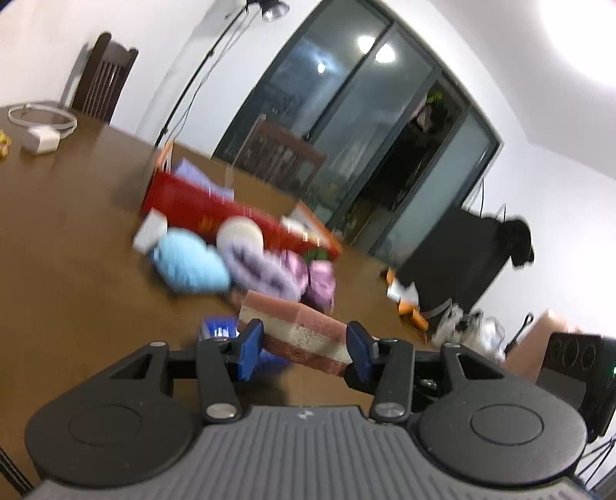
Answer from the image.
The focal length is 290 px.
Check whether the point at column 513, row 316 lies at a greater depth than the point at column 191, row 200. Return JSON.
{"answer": true}
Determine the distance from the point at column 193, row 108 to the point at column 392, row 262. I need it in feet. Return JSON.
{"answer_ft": 7.6}
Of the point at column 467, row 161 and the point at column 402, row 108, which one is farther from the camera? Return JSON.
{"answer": "point at column 467, row 161"}
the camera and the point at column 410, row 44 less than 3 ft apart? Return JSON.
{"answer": false}
